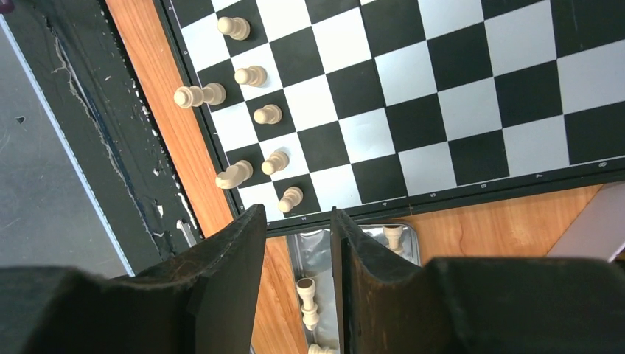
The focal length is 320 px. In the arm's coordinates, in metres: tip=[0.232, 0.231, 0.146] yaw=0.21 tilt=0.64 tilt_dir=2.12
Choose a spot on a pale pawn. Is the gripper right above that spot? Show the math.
Pale pawn: pixel (233, 27)
Spot straight below the gripper: (337, 160)
Error right in the image ≈ -0.072 m
Error up in the image ≈ 0.098 m
Image right, in the arm's axes = (cos(yaw), sin(yaw)) = (cos(0.21), sin(0.21)) = (0.978, 0.208)
Image up, in the arm's axes = (-sin(yaw), cos(yaw)) = (-0.208, 0.978)
Move = error right × image right + error up × image up = -0.072 × (0.978, 0.208) + 0.098 × (-0.208, 0.978) = (-0.091, 0.081) m
Target = tip + move = (0.232, 0.231) + (-0.091, 0.081) = (0.141, 0.312) m
Length of the move = √((-0.091)² + 0.081²) = 0.122 m
Lined up (within 0.02 m)? 0.122 ≥ 0.02, so no
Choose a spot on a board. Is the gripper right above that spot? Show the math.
Board: pixel (449, 99)
Spot straight below the gripper: (337, 160)
Error right in the image ≈ 0.079 m
Error up in the image ≈ 0.048 m
Image right, in the arm's axes = (cos(yaw), sin(yaw)) = (cos(0.21), sin(0.21)) = (0.978, 0.208)
Image up, in the arm's axes = (-sin(yaw), cos(yaw)) = (-0.208, 0.978)
Move = error right × image right + error up × image up = 0.079 × (0.978, 0.208) + 0.048 × (-0.208, 0.978) = (0.067, 0.063) m
Target = tip + move = (0.232, 0.231) + (0.067, 0.063) = (0.299, 0.294) m
Length of the move = √(0.067² + 0.063²) = 0.092 m
Lined up (within 0.02 m)? 0.092 ≥ 0.02, so no
